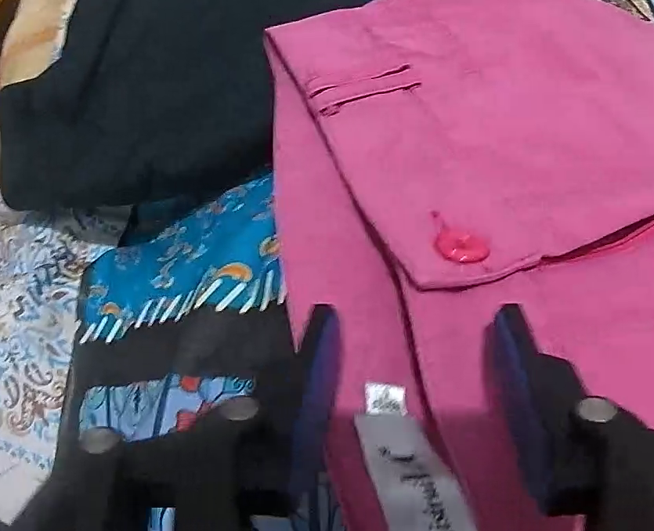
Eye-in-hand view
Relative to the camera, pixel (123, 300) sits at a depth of 24.2 centimeters.
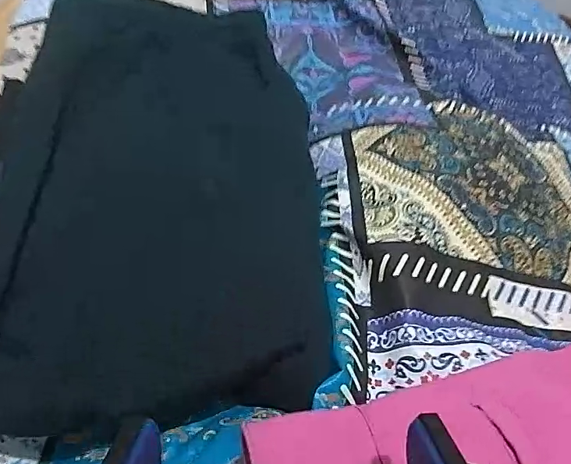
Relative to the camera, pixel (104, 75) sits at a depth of 30.4 centimeters.
